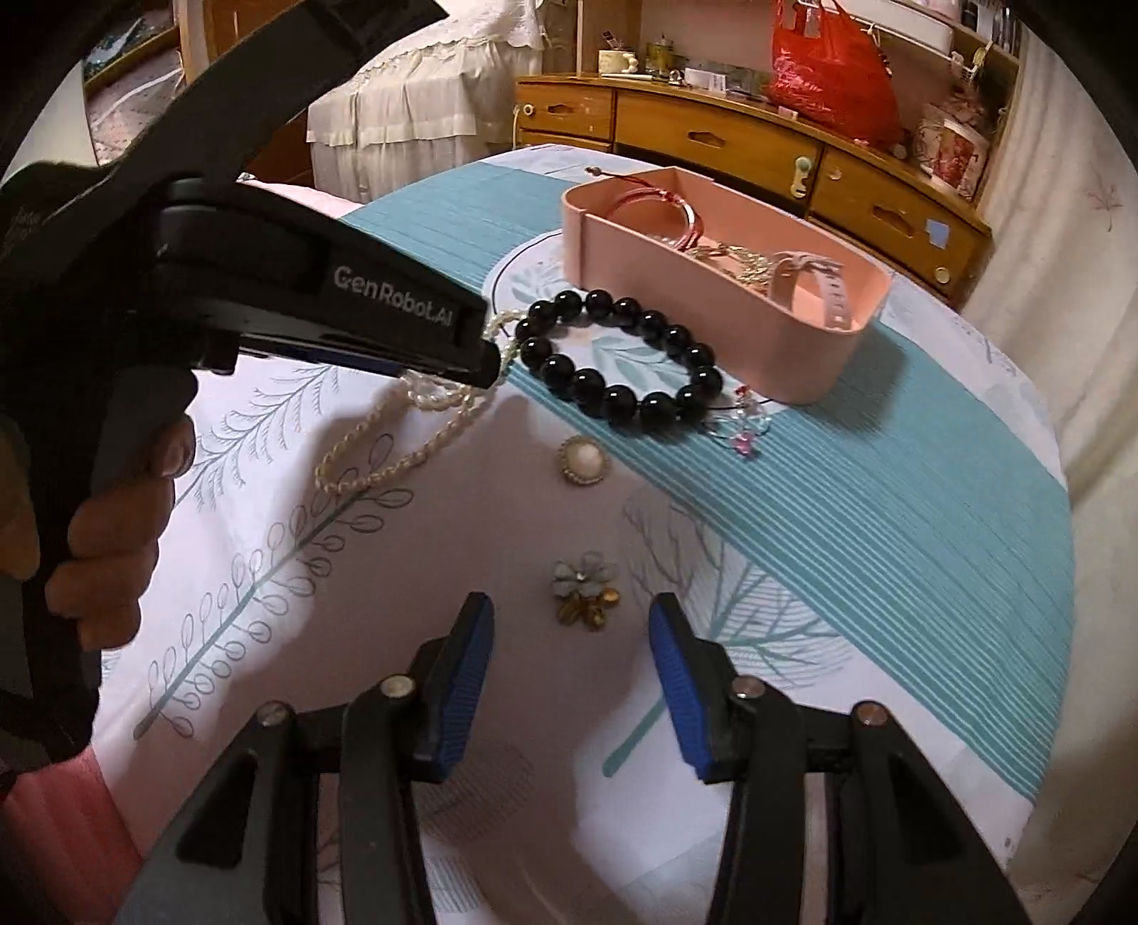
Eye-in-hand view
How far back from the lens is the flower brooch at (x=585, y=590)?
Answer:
13.7 centimeters
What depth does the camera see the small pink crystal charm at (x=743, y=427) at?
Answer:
17.4 centimeters
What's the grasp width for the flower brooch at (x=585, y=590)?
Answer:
1.9 centimeters
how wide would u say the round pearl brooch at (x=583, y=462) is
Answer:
1.8 centimeters
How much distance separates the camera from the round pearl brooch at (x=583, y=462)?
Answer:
16.1 centimeters
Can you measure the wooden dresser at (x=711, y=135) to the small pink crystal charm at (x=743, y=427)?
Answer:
87.5 centimeters
